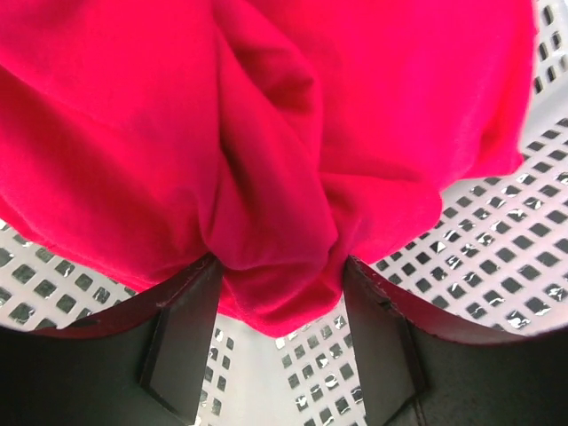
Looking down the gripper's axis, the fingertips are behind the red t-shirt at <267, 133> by 1.2 centimetres.
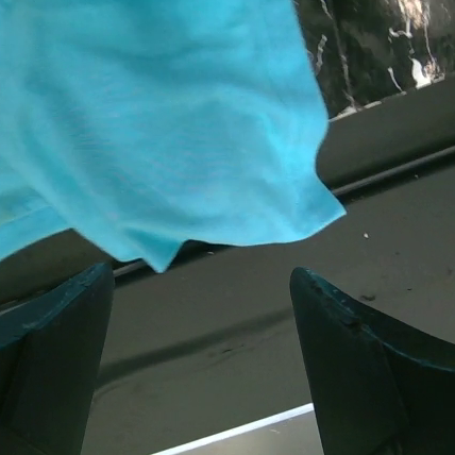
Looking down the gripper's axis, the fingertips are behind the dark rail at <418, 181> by 7.3 centimetres.
